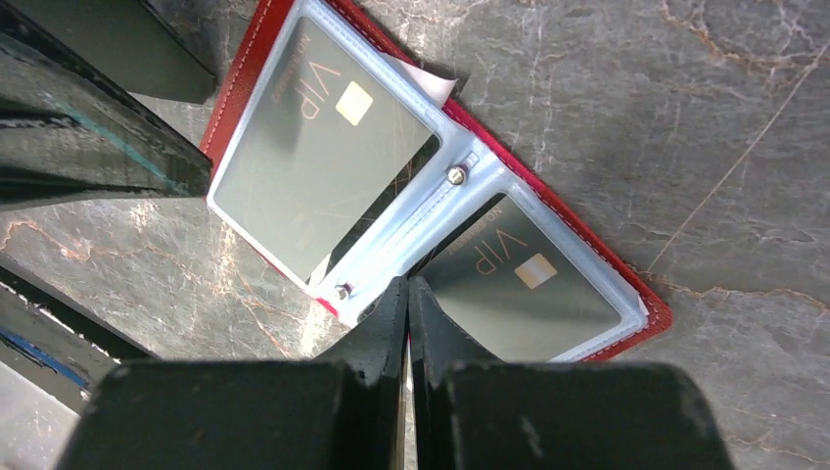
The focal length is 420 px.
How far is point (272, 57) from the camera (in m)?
0.138
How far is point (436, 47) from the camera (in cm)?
12.0
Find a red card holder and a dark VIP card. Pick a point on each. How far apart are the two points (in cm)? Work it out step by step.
Red card holder: pixel (234, 88), depth ≈ 15.0 cm
Dark VIP card: pixel (511, 289), depth ≈ 13.8 cm
Gap across the image ≈ 11.9 cm
Depth gap = 15.0 - 13.8 = 1.2 cm
Straight-line distance = √(gap across the image² + depth gap²) = √(11.9² + 1.2²) = 12.0 cm
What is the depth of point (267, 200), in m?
0.164
